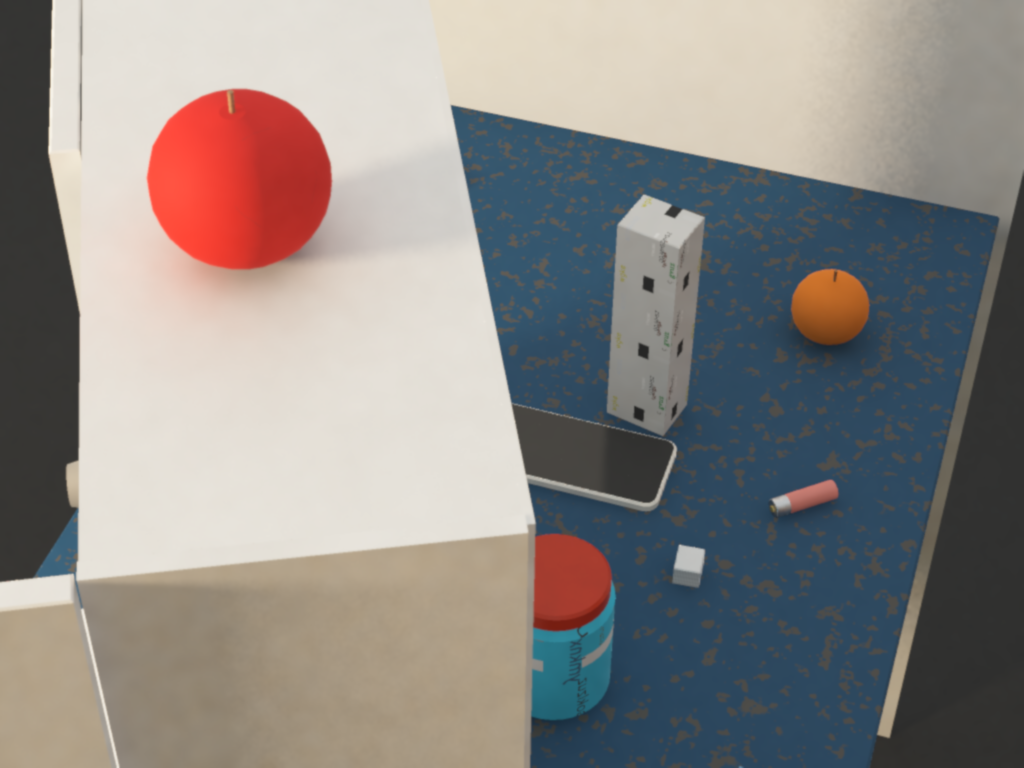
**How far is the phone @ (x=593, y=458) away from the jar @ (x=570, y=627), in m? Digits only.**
0.25

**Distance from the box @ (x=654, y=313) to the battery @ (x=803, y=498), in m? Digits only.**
0.17

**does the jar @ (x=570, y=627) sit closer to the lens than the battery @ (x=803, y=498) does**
yep

